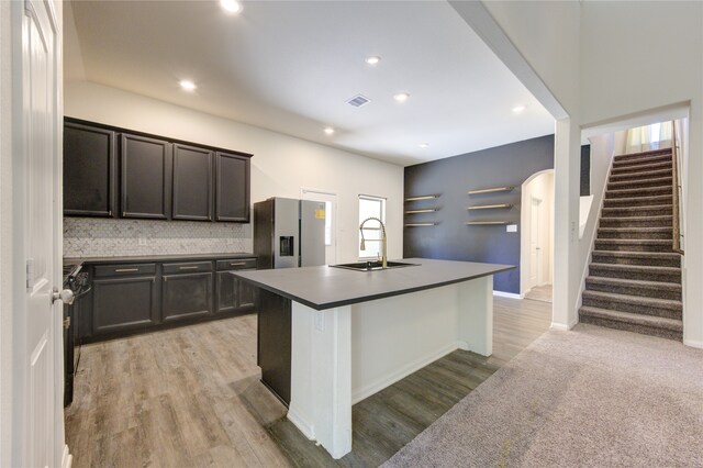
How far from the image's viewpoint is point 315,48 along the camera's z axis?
2736 millimetres

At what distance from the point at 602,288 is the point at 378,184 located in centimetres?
434

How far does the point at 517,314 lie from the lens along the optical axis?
4.27 metres

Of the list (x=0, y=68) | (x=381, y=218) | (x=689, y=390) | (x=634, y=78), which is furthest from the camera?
(x=381, y=218)

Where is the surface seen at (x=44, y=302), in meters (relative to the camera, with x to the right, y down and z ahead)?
(-1.07, 0.24, 1.02)

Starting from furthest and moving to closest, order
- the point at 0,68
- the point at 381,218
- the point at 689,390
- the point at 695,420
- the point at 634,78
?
the point at 381,218 → the point at 634,78 → the point at 689,390 → the point at 695,420 → the point at 0,68

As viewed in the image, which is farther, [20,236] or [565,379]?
[565,379]

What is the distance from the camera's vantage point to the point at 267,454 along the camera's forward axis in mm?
1566

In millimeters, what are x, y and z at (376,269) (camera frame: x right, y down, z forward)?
(209, 302, 2488)

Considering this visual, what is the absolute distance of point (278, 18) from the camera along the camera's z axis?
2.37 metres

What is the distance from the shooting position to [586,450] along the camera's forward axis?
1.57m

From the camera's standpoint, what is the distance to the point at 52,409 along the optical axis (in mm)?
1189

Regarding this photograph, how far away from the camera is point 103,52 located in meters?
2.82

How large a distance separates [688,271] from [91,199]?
20.9ft

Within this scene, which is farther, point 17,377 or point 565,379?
point 565,379

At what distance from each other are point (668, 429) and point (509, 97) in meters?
3.44

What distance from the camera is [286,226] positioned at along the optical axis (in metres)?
4.27

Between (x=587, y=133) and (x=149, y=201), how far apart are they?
5.62m

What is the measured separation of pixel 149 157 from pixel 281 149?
2.01 m

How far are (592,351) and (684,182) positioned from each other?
2.25 metres

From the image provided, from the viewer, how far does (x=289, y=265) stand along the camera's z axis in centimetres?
432

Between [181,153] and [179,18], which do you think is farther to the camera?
[181,153]

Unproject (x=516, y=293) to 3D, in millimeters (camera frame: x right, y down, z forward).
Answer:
(3031, 1098, 5391)
